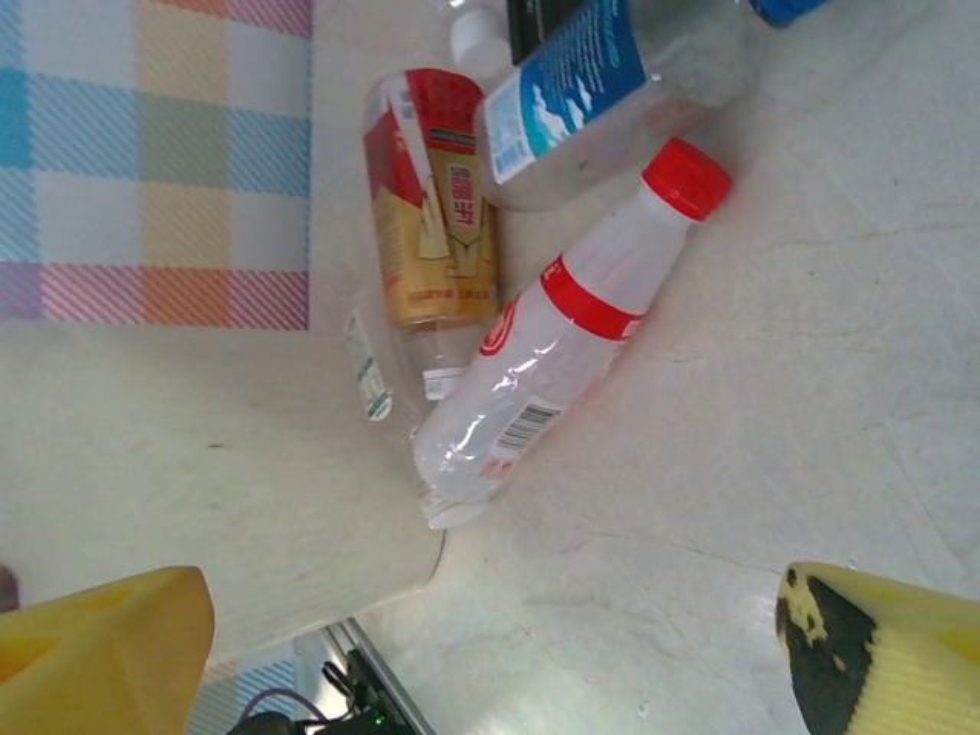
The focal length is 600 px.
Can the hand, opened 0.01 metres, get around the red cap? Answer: No.
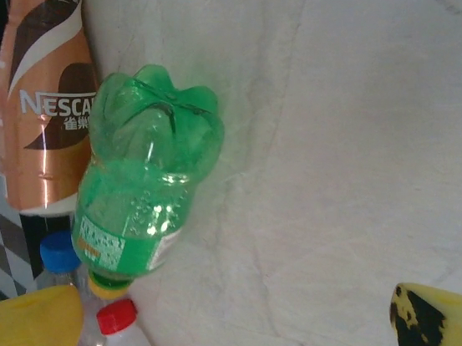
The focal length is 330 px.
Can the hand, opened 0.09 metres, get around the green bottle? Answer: Yes.
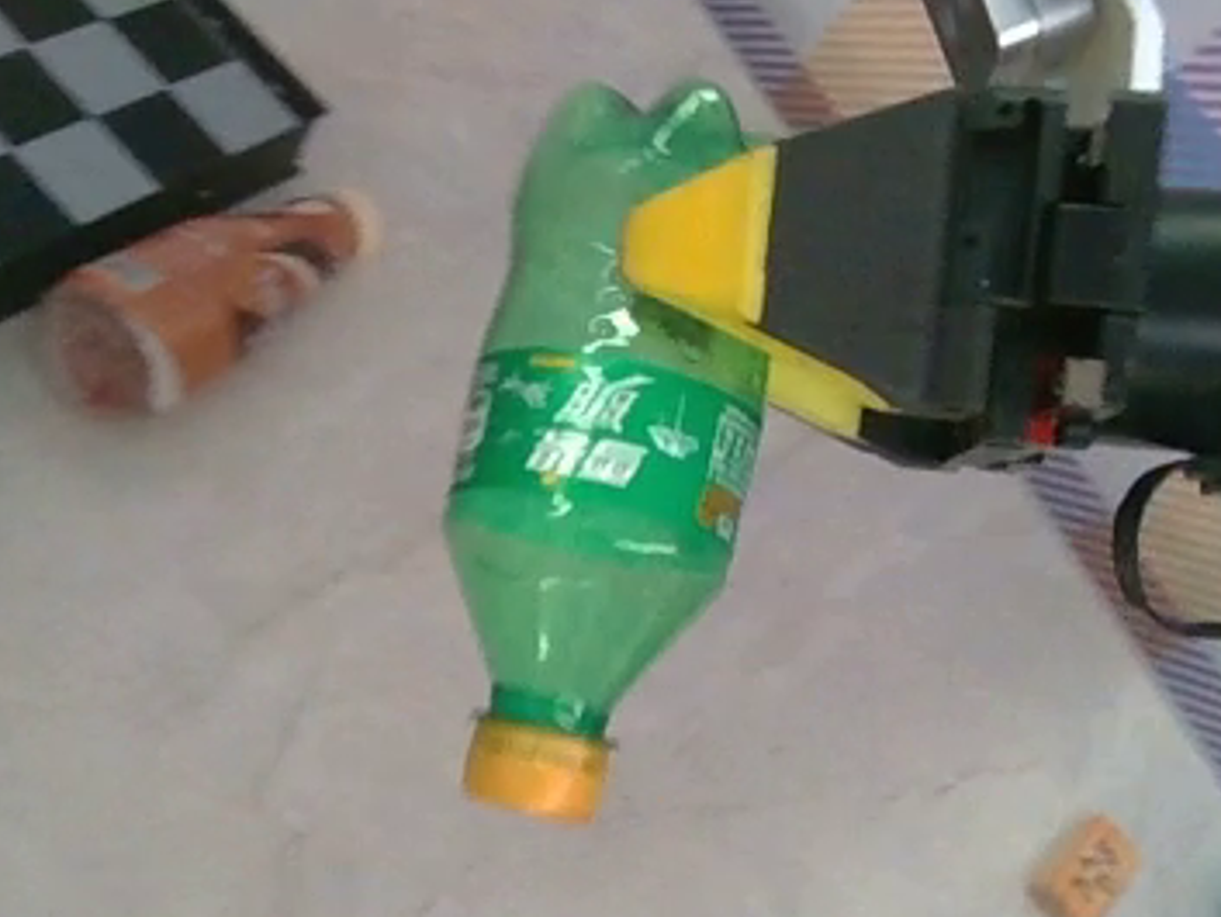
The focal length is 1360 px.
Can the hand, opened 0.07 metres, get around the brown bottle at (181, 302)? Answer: Yes.
